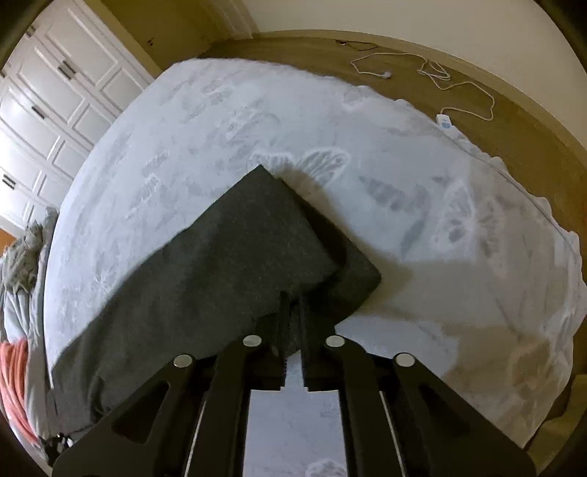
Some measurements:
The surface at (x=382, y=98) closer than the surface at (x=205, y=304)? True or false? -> False.
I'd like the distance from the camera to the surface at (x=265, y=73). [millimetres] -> 280 mm.
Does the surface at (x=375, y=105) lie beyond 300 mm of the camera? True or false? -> False.
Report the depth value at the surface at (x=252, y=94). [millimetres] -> 260 mm.
